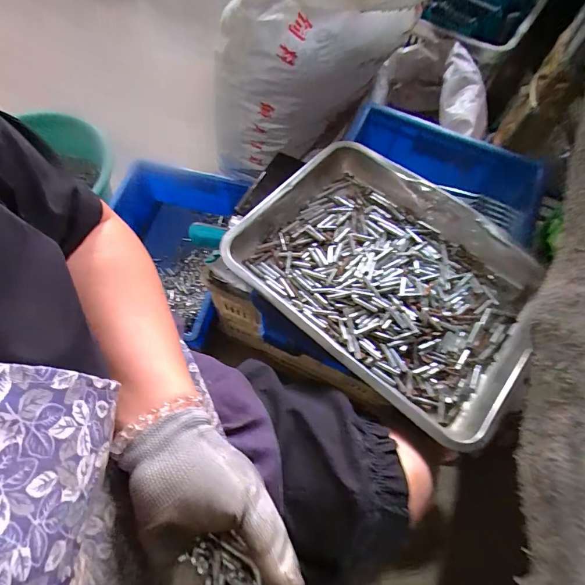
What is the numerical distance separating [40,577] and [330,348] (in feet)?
0.91

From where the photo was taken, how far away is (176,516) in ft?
0.77

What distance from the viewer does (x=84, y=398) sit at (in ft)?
0.60

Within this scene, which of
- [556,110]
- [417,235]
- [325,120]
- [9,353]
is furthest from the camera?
[325,120]

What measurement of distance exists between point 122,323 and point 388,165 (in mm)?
391

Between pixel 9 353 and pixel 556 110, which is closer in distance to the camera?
pixel 9 353

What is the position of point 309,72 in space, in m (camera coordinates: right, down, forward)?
(0.030, -0.390, 0.649)

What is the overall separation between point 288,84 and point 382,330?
517 millimetres

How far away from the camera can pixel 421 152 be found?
619 millimetres

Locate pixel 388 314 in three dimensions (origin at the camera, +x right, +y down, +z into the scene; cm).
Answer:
(11.0, 2.5, 41.9)

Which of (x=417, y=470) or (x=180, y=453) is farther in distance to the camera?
(x=417, y=470)

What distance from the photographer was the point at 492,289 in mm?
455

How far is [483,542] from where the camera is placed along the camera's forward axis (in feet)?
2.39

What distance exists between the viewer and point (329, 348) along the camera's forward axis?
38.3 cm

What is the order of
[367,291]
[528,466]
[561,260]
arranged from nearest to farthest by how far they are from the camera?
[528,466] → [561,260] → [367,291]

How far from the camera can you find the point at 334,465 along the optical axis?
0.999ft

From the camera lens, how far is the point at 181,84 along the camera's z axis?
0.76 meters

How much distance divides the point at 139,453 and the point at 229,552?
0.09 m

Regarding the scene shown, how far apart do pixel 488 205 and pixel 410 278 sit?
0.29 metres

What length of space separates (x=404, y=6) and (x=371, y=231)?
341 mm

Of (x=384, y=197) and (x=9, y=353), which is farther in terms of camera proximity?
(x=384, y=197)

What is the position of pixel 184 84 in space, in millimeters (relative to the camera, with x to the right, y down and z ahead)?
(-221, -423, 743)

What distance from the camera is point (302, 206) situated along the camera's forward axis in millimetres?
492
